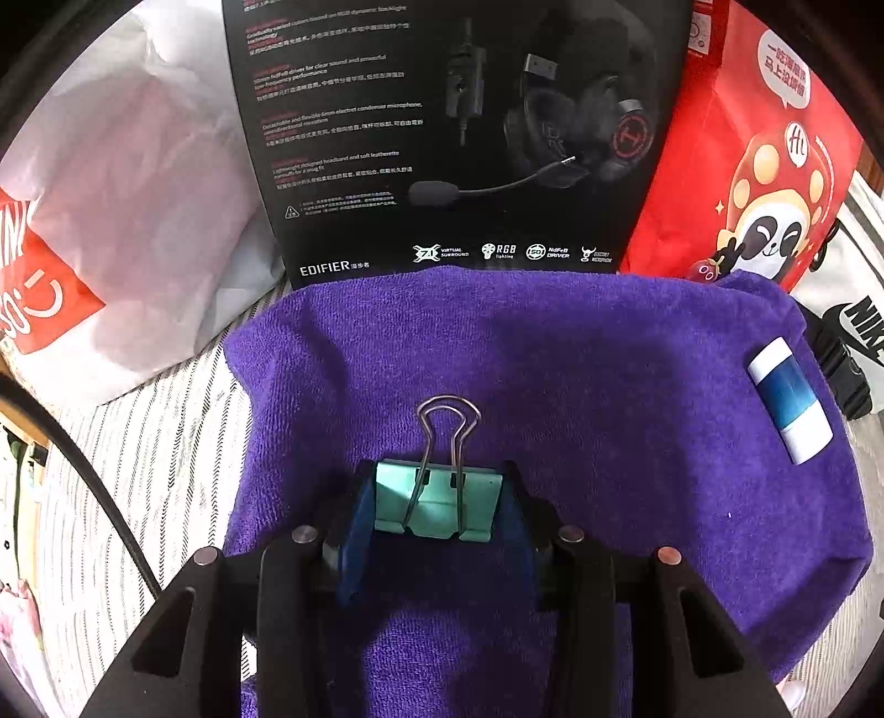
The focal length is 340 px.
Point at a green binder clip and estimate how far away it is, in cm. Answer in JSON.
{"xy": [428, 500], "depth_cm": 10.9}
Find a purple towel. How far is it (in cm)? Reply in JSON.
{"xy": [618, 392], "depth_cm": 14.4}
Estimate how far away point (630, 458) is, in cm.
12.7
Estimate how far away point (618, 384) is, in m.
0.15
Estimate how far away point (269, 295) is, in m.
0.18
